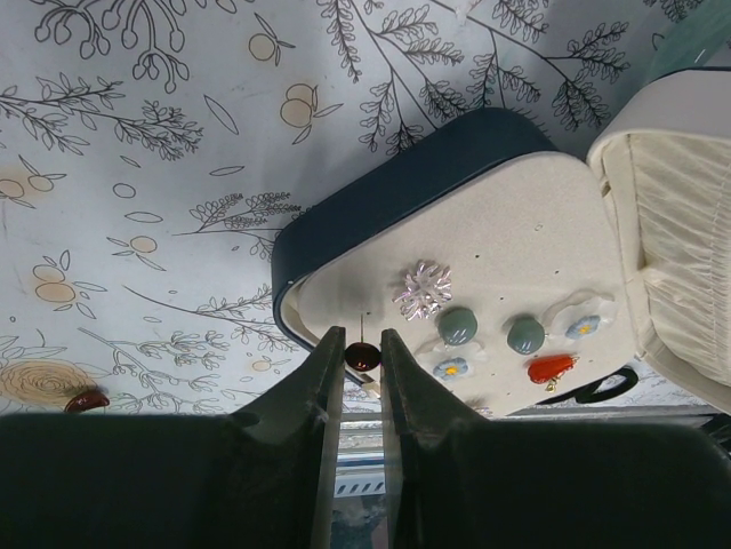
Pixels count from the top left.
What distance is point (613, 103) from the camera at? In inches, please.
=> Maybe 6 inches.
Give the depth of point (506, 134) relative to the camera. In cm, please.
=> Around 13 centimeters.
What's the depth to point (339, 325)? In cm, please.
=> Looks like 16 centimeters.
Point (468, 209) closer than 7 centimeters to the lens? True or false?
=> False.
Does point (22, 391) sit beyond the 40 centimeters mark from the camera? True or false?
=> False.
